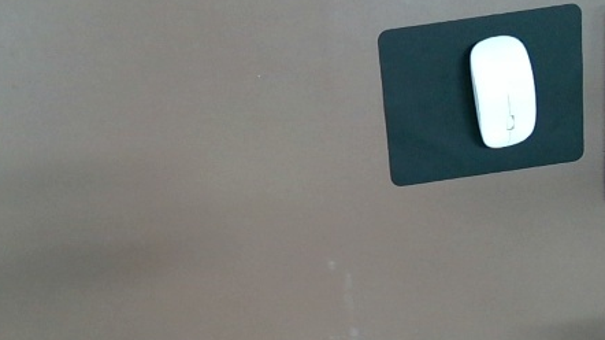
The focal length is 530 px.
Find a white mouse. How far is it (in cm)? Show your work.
Location: (504, 82)
Endpoints: (496, 36), (512, 144)
Size in the image = √((512 - 496)² + (144 - 36)²) = 109 px
True size ≈ 11.1 cm
Distance = focal length · true size / size in the image = 530 · 11.1 / 109 = 54.0 cm
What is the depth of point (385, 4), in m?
0.521
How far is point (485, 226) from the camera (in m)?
0.575
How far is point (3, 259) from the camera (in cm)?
57.3
